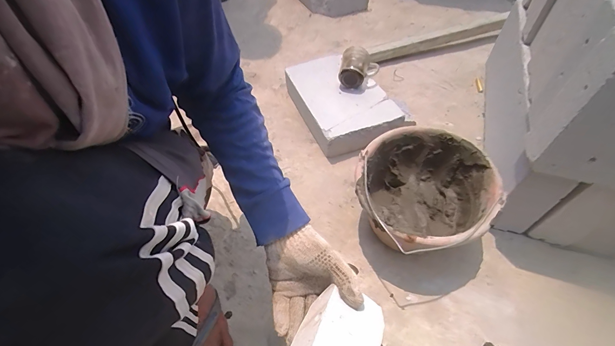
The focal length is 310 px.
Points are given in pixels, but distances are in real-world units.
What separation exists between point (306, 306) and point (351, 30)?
37.76 inches

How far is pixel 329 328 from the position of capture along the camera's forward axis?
1.138ft

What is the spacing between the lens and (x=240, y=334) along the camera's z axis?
542 millimetres

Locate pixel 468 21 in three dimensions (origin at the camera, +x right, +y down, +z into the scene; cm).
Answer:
(53.3, -49.9, 102.4)

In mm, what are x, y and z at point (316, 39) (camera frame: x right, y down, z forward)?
(32, -452, 1054)

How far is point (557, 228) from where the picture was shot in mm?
583

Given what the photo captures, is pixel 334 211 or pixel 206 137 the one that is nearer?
pixel 206 137

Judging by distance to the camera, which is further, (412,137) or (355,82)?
(355,82)

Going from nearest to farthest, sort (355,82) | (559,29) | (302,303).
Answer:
(302,303) → (559,29) → (355,82)

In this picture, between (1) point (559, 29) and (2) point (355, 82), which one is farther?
(2) point (355, 82)

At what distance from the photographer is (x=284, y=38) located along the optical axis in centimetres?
105.8

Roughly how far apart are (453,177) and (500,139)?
0.194 meters

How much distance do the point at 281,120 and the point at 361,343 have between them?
60.5 cm

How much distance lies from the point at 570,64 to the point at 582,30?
0.049 m

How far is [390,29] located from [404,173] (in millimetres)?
772

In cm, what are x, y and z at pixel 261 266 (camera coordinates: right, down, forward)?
(-9.1, 18.4, 61.2)

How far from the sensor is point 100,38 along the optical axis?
0.179 metres

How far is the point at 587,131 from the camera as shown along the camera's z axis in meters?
0.407

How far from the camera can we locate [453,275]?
57.9 centimetres

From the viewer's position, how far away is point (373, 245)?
0.632m

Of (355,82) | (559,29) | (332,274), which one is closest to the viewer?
(332,274)

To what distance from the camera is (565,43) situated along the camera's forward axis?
504 mm

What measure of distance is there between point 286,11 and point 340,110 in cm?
61.8
